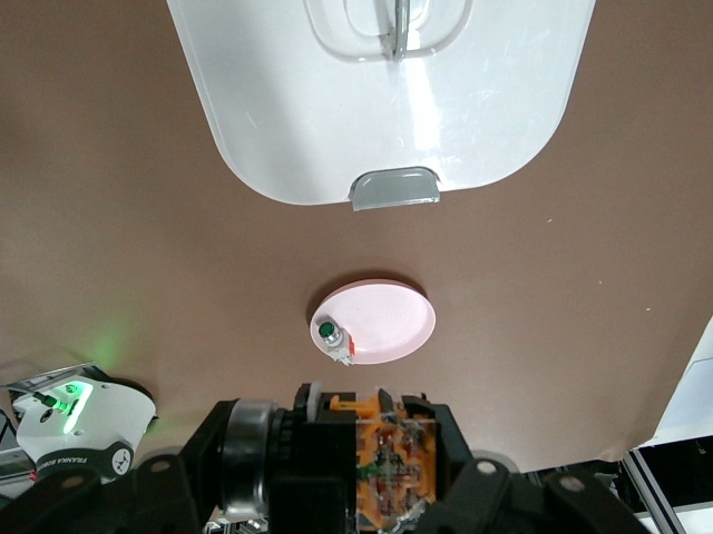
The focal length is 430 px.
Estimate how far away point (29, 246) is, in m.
0.506
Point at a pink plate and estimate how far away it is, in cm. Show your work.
Location: (390, 319)
Endpoints: (311, 329), (434, 314)
Apparent span = sqrt((434 - 311)^2 + (329 - 314)^2) = 124 px
Actual span ≈ 17.9 cm
Depth = focal length * actual span / apparent span = 430 * 17.9 / 124 = 62.1 cm
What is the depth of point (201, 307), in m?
0.599
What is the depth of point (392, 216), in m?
0.519
